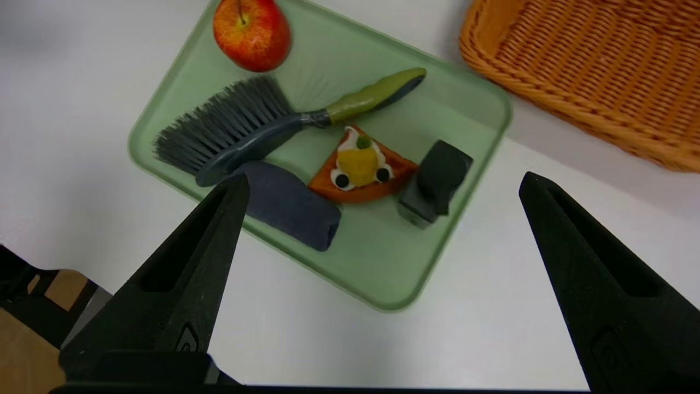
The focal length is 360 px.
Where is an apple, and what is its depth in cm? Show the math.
Position in the image: (251, 26)
Endpoints: (214, 36), (290, 36)
Span in the image = 290 - 214 = 76 px
Real span: about 7.9 cm
Depth = focal length * real span / span in the image = 360 * 7.9 / 76 = 37.4 cm
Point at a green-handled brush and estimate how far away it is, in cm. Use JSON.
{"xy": [237, 127], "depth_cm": 36.9}
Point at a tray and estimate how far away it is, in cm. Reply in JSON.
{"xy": [380, 258], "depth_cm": 37.5}
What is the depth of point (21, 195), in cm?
43.9
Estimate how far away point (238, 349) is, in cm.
37.9
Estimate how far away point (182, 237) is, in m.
0.09
